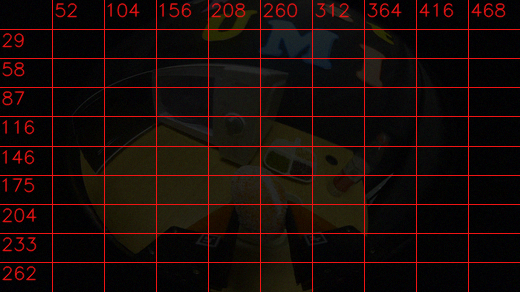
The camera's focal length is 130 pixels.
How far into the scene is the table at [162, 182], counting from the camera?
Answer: 0.233m
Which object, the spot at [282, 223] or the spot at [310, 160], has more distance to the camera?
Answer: The spot at [310, 160]
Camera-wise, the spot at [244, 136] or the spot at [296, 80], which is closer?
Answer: The spot at [244, 136]
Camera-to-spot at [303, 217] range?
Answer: 0.098m
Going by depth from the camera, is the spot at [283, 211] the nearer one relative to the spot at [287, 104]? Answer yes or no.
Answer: Yes
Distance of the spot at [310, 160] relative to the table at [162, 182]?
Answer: 0.424m
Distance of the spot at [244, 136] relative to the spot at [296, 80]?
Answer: 0.437m
